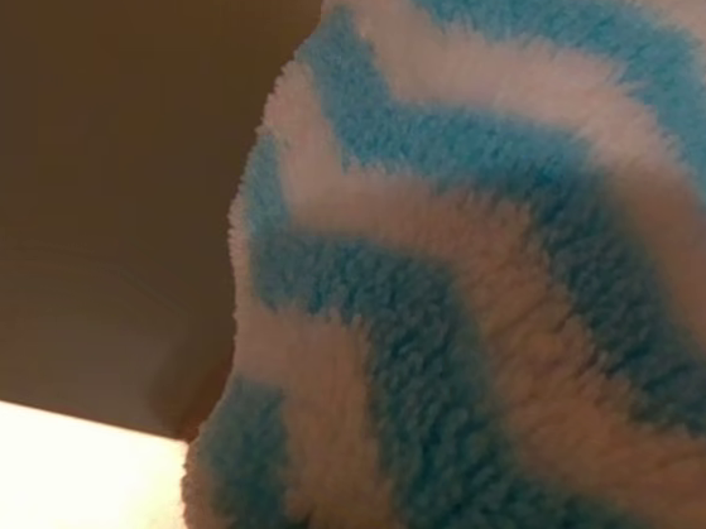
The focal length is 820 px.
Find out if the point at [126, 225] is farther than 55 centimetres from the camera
Nope.
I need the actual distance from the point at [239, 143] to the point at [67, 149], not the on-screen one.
The distance of the point at [239, 143] from the point at [67, 149] is about 5.3 centimetres.
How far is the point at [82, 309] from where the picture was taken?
The point at [82, 309] sits 25.2 centimetres from the camera.
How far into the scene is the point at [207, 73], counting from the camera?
Looking through the camera, the point at [207, 73] is about 23.0 centimetres away.
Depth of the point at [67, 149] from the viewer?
The point at [67, 149] sits 21.5 centimetres from the camera.
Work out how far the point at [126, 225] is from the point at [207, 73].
The 3D distance between the point at [126, 225] and the point at [207, 73] comes to 4.8 centimetres.
